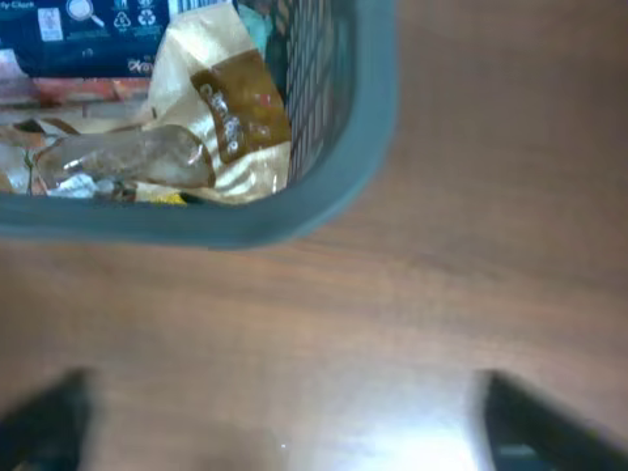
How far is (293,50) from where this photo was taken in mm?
375

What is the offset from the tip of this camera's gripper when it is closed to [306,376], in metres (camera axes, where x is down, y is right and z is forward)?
(0.106, -0.002, 0.331)

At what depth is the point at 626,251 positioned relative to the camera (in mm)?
483

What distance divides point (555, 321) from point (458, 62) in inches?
12.01

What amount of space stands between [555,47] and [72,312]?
0.614 metres

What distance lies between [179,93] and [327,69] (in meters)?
0.118

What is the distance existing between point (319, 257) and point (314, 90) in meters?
0.216

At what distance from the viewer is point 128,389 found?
15.99 inches

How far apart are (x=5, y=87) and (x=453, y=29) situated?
18.16 inches

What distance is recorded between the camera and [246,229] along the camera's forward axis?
0.533 ft

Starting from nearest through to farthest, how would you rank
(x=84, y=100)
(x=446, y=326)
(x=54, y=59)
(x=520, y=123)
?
(x=54, y=59)
(x=84, y=100)
(x=446, y=326)
(x=520, y=123)

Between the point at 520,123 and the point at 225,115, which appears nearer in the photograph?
the point at 225,115

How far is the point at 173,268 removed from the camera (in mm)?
427

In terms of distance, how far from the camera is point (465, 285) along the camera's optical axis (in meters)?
0.457

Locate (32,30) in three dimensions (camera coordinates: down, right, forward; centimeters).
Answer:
(-14.3, -19.7, 28.1)

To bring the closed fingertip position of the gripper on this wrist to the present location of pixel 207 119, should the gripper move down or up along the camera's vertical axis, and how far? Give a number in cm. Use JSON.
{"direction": "up", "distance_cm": 11.6}

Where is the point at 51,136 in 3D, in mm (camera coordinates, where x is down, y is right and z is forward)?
(-79, -210, 325)

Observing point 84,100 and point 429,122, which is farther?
point 429,122

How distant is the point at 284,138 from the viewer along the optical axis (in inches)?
12.47

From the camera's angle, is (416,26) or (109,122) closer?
(109,122)

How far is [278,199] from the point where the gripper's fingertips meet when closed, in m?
0.087

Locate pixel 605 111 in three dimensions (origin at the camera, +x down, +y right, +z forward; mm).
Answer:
(-143, 336, 508)

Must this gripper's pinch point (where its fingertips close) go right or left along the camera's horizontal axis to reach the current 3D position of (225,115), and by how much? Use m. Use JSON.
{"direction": "left", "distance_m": 0.058}

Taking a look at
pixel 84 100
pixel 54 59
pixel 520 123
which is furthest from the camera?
pixel 520 123

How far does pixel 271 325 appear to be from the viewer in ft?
1.410

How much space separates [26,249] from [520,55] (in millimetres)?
586

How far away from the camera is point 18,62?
28.1 cm
